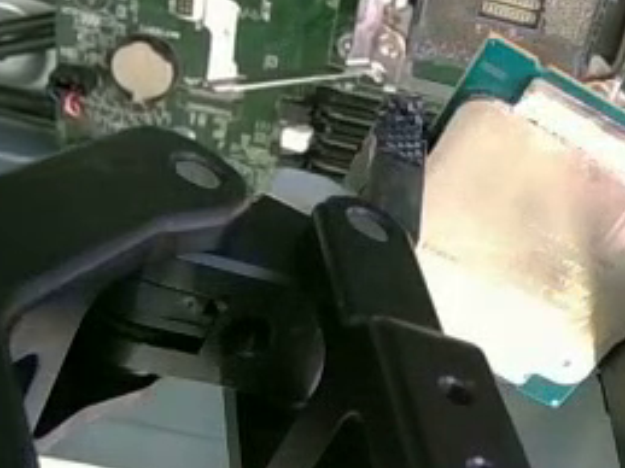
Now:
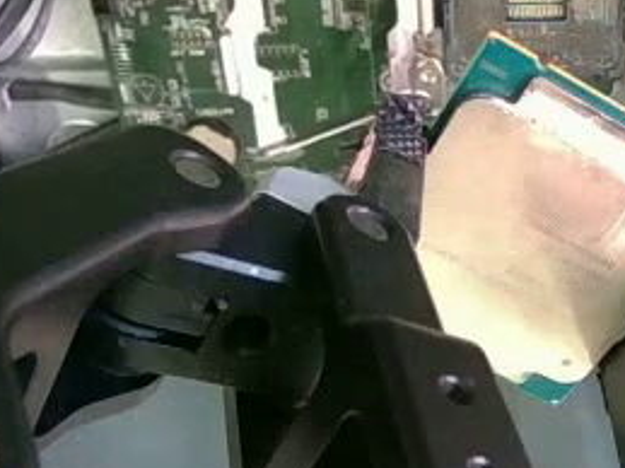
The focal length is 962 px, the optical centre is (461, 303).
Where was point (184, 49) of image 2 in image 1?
out of view
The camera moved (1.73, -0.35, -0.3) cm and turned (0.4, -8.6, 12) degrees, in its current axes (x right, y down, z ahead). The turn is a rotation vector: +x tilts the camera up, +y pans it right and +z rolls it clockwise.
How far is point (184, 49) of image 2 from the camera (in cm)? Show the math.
In image 1: out of view, so can't triangulate
Estimated depth ≈ 31.6 cm
